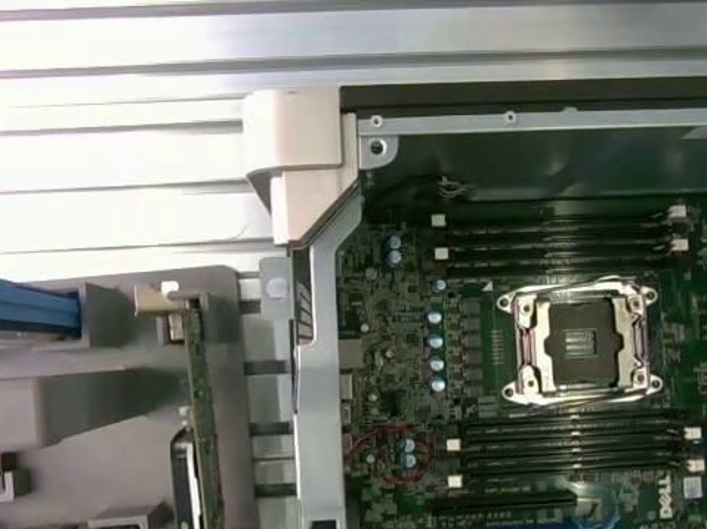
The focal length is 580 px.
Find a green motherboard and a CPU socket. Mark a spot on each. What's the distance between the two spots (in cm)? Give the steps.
Green motherboard: at (618, 498), depth ~ 36.3 cm
CPU socket: at (580, 331), depth ~ 36.2 cm
Offset in the image plane ~ 10.8 cm
Depth offset = 36.3 - 36.2 = 0.1 cm
Straight-line distance = sqrt(offset in the image plane**2 + depth offset**2) = sqrt(10.8**2 + 0.1**2) = 10.8 cm
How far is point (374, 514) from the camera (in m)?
0.359
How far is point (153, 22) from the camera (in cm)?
38.2
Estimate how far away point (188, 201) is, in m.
0.379
